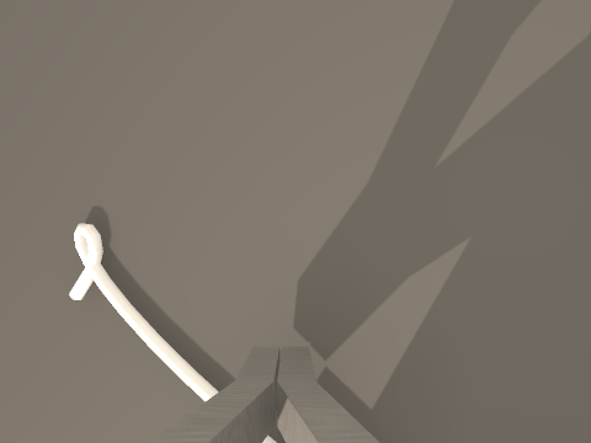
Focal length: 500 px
The spot at column 78, row 308: more than 3 inches from the lens or not? Return a boolean. true
Please tell me whether the spot at column 294, row 84 or the spot at column 6, row 127 is farther from the camera. spot at column 6, row 127
Distance of the spot at column 234, row 256 relative to the spot at column 334, row 190? [inches] Digits only. 1.6
What distance is the spot at column 216, row 234 from the camera at? [inches] Digits only. 6.3
